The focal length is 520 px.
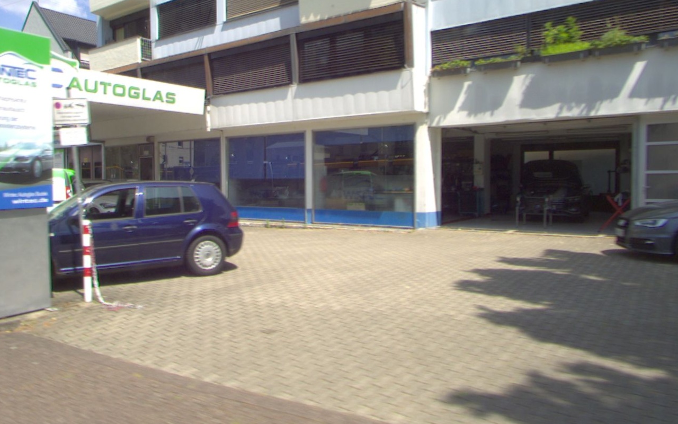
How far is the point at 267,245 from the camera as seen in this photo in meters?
11.5

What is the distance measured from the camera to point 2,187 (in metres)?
5.16

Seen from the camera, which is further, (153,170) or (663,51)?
(153,170)

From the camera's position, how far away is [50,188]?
5669mm

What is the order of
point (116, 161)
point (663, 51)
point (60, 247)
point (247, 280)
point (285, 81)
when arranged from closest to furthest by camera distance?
point (60, 247)
point (247, 280)
point (663, 51)
point (285, 81)
point (116, 161)

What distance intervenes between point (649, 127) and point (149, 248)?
1100 centimetres

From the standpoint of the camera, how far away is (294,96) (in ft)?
50.9

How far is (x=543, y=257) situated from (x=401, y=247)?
268cm

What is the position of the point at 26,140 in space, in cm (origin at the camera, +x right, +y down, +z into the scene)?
(-347, -76, 539)

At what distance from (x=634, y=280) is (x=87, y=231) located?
709 centimetres

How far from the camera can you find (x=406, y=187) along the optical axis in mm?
14723

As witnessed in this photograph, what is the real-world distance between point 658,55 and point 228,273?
9.95m

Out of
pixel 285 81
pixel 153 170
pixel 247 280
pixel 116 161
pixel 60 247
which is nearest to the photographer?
pixel 60 247

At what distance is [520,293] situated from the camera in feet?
21.8

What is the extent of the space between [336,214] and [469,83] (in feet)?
16.9

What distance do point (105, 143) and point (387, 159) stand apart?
12.2m

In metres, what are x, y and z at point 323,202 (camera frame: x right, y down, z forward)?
(-0.51, -0.31, 16.67)

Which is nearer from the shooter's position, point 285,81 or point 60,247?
point 60,247

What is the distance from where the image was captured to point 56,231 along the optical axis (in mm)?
6467

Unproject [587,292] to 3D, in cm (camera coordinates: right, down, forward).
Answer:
(296, 92, 674)

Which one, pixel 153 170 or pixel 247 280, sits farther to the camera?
pixel 153 170

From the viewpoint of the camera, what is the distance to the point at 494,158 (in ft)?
75.9

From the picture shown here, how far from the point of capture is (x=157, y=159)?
1999cm
